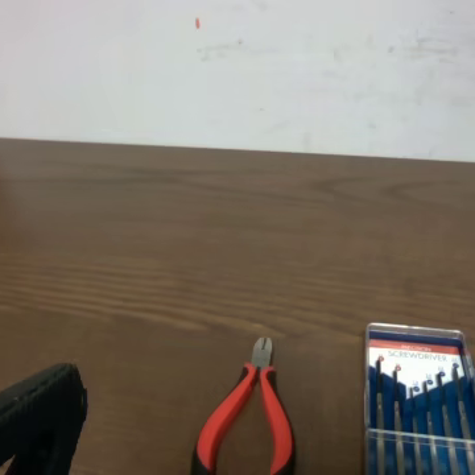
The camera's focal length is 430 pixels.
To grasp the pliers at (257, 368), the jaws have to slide left.
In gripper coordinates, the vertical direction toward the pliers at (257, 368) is down.
